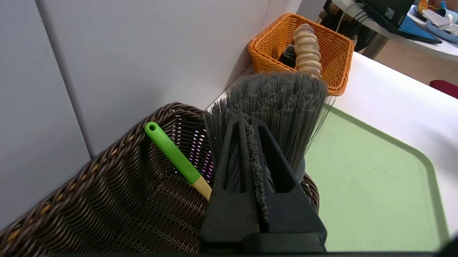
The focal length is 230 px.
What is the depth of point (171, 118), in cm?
26.4
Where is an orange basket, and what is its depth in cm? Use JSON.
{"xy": [267, 45], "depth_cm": 51.7}
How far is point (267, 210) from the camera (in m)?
0.071
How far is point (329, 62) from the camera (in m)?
0.603
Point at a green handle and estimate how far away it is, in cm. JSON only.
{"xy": [156, 134], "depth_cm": 22.9}
